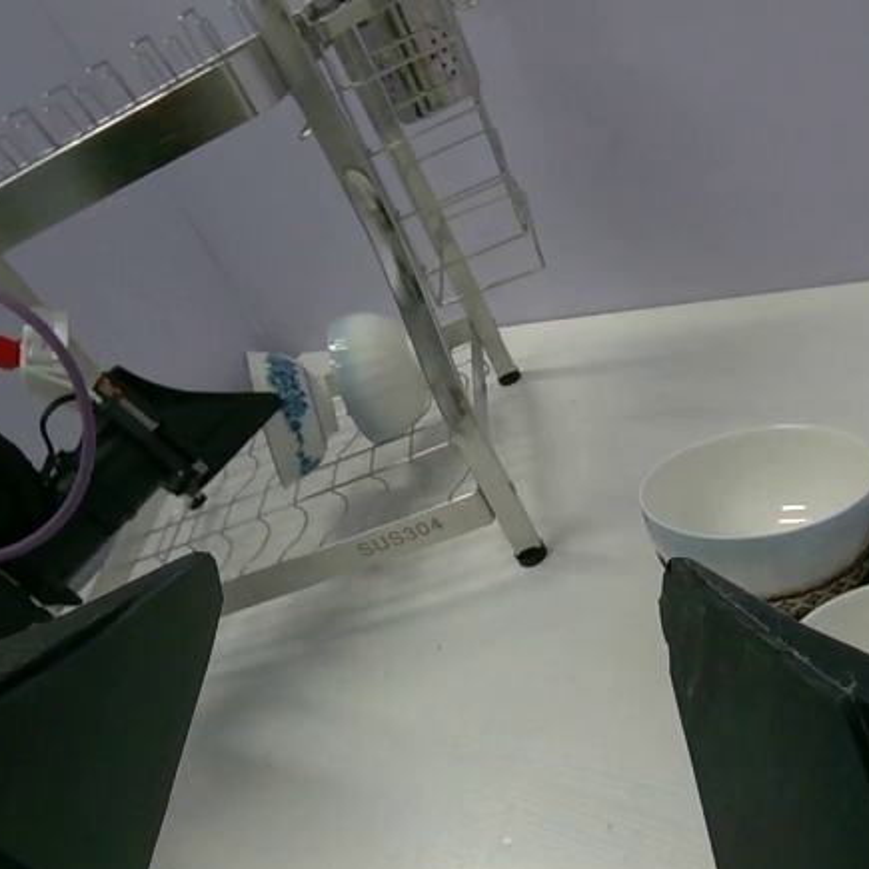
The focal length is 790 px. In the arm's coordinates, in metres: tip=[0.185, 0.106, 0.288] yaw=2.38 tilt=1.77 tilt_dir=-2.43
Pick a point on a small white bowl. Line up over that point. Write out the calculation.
Small white bowl: at (778, 508)
Where the gripper would land: below the image
Gap right in the image ≈ 0.084 m
Gap up in the image ≈ 0.218 m
Image right, in the arm's axes = (cos(yaw), sin(yaw)) = (cos(2.38), sin(2.38)) = (-0.724, 0.690)
Image up, in the arm's axes = (-sin(yaw), cos(yaw)) = (-0.690, -0.724)
Move = gap right * image right + gap up * image up = 0.084 * (-0.724, 0.690) + 0.218 * (-0.690, -0.724) = (-0.211, -0.100) m
New position = tip + move = (0.185, 0.106) + (-0.211, -0.100) = (-0.026, 0.006) m
Distance to move = sqrt((-0.211)^2 + (-0.100)^2) = 0.233 m
Lined up before moving (within 0.02 m)? 0.233 >= 0.02, so no
